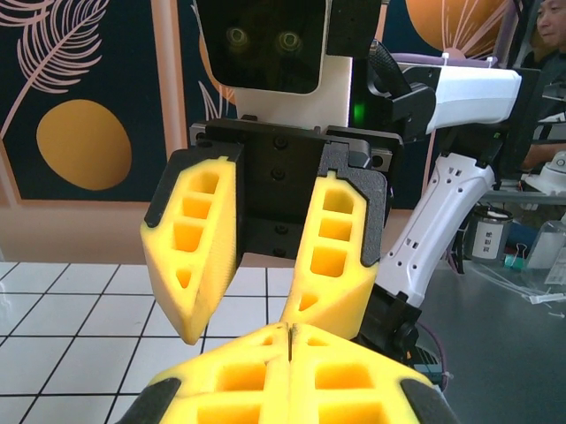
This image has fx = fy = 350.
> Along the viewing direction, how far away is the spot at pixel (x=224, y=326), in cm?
57.9 cm
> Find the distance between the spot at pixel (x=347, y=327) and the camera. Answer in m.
0.115 m
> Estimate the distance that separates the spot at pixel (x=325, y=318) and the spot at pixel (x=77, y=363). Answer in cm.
53.1 cm
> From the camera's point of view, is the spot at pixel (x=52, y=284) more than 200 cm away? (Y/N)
N
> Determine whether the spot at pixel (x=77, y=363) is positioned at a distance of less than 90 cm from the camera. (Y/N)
Y
